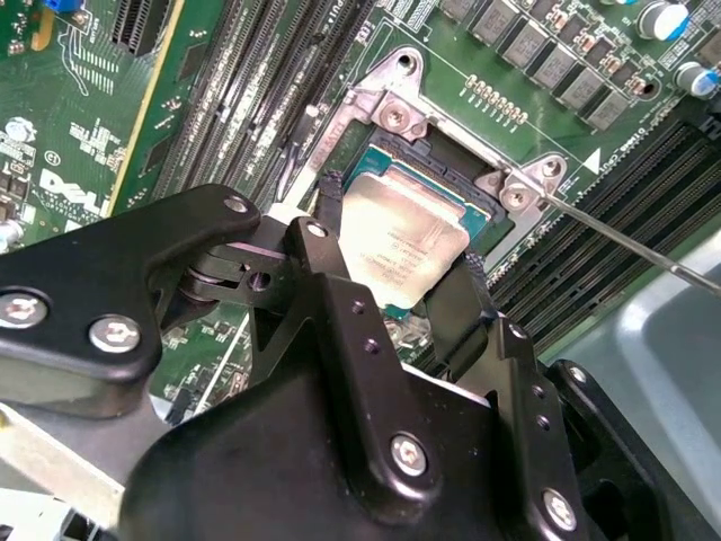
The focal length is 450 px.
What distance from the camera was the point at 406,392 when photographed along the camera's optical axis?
71 millimetres

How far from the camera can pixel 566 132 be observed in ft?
0.44

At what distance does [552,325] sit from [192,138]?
0.481 feet

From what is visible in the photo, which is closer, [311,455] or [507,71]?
[311,455]

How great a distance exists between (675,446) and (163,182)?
17.9cm

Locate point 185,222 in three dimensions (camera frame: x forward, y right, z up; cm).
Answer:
(8.9, -3.5, 0.9)

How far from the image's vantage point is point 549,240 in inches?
6.15

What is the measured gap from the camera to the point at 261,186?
5.79 inches

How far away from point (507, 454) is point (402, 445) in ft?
0.08

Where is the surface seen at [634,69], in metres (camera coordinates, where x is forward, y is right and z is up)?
(0.122, 0.076, 0.055)

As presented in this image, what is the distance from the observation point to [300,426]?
6.4 cm

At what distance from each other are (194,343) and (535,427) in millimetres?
155

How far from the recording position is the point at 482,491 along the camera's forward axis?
71mm

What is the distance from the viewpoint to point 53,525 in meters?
0.21

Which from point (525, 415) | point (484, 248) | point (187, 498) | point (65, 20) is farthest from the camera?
point (484, 248)

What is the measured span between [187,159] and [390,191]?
6.5cm

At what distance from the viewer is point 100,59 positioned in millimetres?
129

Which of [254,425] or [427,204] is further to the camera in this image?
[427,204]

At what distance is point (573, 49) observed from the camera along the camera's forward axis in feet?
0.39

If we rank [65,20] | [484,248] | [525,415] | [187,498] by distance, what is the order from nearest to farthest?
[187,498]
[525,415]
[65,20]
[484,248]

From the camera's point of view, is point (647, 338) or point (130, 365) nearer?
point (130, 365)

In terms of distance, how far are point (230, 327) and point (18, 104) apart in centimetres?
10.5

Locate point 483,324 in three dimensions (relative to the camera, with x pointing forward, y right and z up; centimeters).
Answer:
(12.6, 3.5, -1.6)
